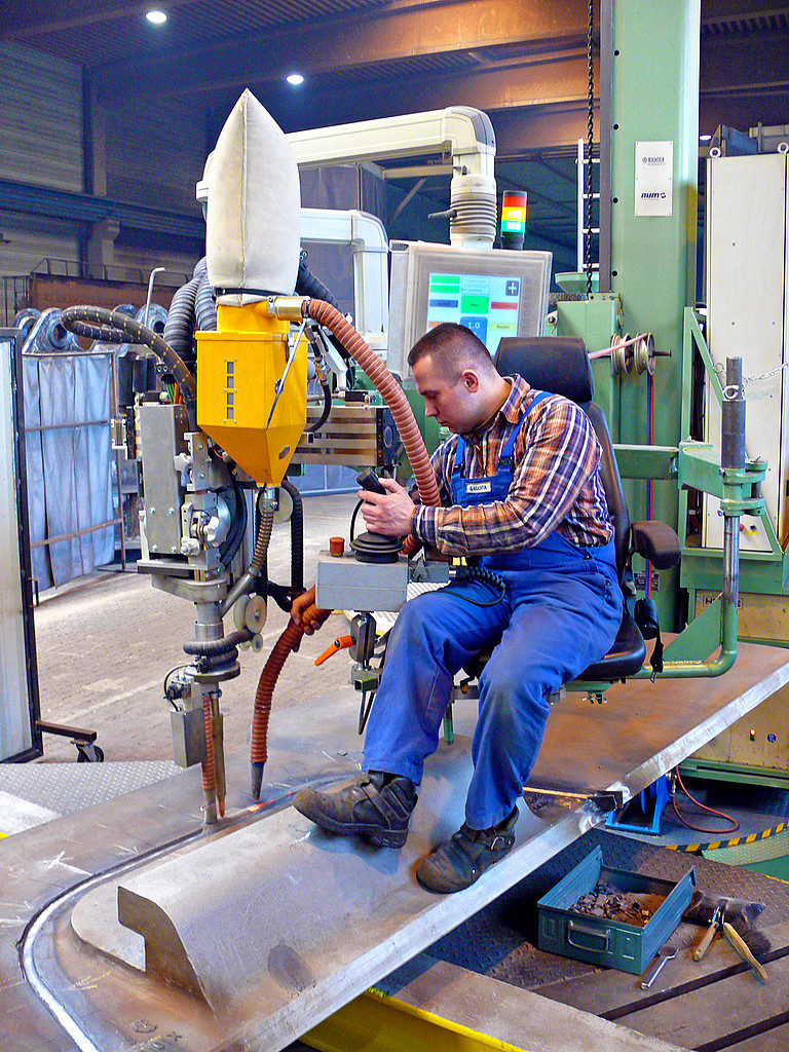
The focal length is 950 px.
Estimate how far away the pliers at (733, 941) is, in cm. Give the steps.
Edge pixels: (722, 900), (765, 980)
Real size across the view ≈ 25.1 cm
Apparent size = sqrt((765 - 722)^2 + (980 - 900)^2) = 91 px
Depth = focal length * real size / apparent size = 950 * 25.1 / 91 = 262.0 cm
